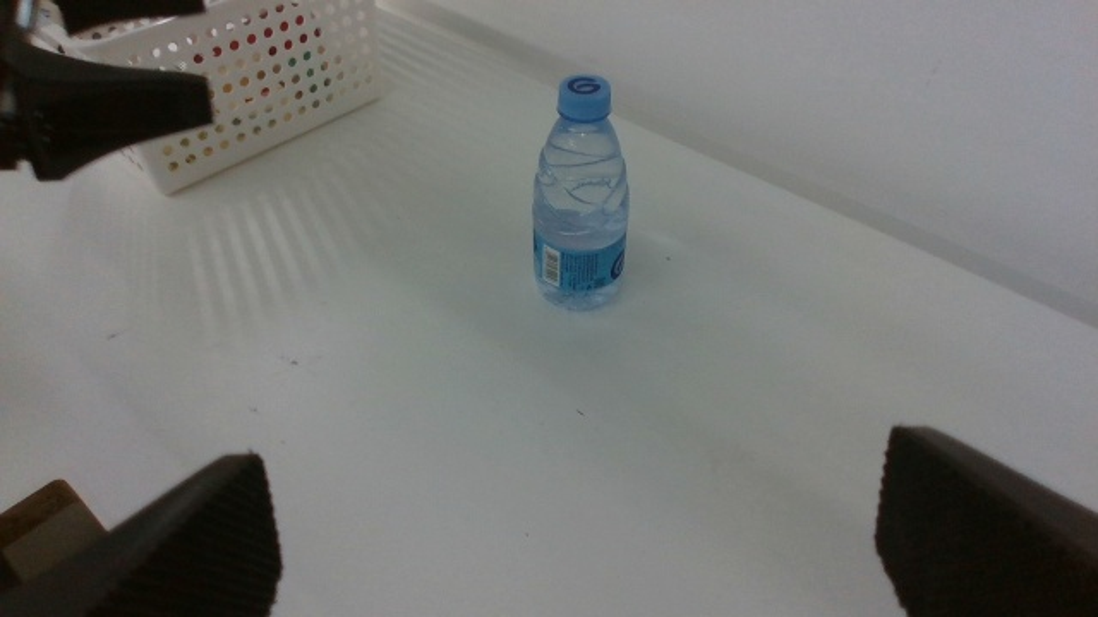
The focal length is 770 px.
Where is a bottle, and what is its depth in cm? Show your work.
Location: (580, 196)
Edges: (534, 192), (628, 192)
Size in pixels = 628 - 534 = 94 px
Real size ≈ 6.3 cm
Depth = focal length · real size / size in pixels = 770 · 6.3 / 94 = 51.6 cm
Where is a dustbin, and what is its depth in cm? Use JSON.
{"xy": [258, 86], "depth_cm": 67.0}
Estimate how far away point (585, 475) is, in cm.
47.3
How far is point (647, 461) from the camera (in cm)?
48.1
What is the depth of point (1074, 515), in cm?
8.7
